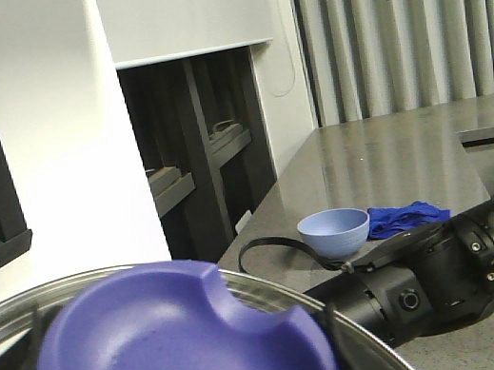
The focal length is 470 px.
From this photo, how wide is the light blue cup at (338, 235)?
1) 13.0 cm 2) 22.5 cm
1
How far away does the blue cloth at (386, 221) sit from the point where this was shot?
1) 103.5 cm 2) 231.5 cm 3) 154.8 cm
1
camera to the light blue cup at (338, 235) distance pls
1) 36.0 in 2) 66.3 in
1
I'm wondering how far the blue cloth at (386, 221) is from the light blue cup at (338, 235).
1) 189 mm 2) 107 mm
1
